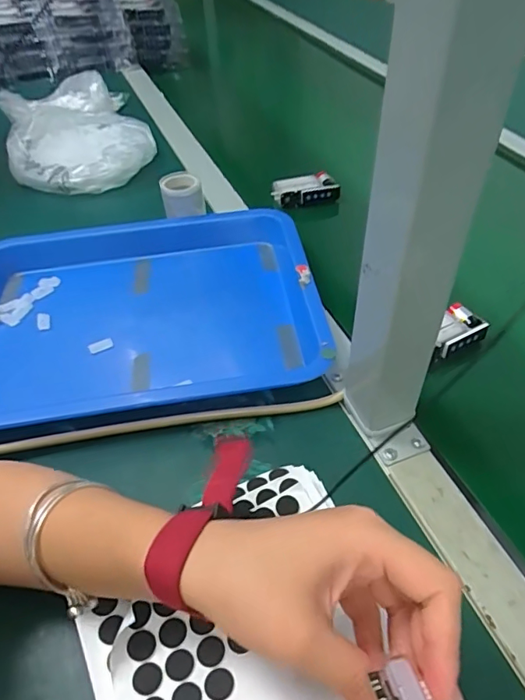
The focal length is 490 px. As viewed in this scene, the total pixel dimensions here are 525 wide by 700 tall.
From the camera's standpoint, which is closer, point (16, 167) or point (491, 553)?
point (491, 553)

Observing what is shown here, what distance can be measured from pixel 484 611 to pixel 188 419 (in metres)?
0.244

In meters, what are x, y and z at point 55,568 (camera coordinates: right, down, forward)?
(-0.104, 0.112, 0.249)

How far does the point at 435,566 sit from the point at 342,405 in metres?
0.221

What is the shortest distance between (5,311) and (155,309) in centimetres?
14.2

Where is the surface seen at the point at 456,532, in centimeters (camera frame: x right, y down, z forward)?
(13.0, 12.2, 31.2)

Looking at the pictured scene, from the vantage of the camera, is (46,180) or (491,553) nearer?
(491,553)

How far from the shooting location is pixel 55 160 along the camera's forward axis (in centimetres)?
70.5

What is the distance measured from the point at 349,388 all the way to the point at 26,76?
0.977 metres

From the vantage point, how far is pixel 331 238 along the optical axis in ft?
2.244

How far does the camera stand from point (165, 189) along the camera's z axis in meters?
0.552

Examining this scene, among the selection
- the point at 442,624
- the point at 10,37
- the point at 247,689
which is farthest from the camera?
the point at 10,37

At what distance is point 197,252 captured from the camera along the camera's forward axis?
1.829 ft

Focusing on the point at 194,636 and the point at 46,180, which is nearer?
the point at 194,636

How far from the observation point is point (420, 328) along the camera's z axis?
30.9 cm

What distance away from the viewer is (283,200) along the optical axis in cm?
63.9

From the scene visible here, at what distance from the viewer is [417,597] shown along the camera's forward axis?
0.568 feet

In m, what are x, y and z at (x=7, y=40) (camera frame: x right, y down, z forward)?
(-0.465, -0.565, 0.998)

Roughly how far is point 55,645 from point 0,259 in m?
0.396

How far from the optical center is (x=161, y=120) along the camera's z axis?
92.8cm

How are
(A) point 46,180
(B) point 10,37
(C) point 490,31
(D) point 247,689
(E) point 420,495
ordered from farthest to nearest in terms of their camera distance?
(B) point 10,37 → (A) point 46,180 → (E) point 420,495 → (D) point 247,689 → (C) point 490,31

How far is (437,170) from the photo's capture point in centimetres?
23.7

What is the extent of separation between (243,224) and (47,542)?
397mm
